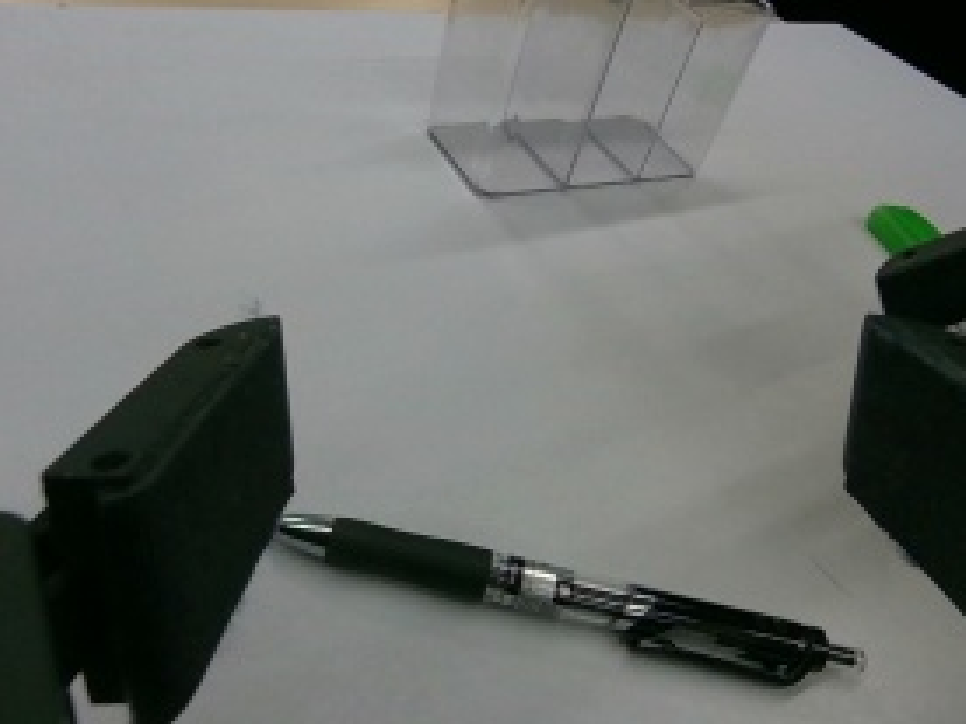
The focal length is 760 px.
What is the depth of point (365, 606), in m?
0.174
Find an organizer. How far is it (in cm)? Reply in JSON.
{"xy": [607, 29], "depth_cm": 28.5}
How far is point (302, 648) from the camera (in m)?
0.164
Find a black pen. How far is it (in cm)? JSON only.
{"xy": [782, 648], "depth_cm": 18.4}
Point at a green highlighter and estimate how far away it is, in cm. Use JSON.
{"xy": [901, 225], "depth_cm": 36.5}
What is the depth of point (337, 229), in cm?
27.8
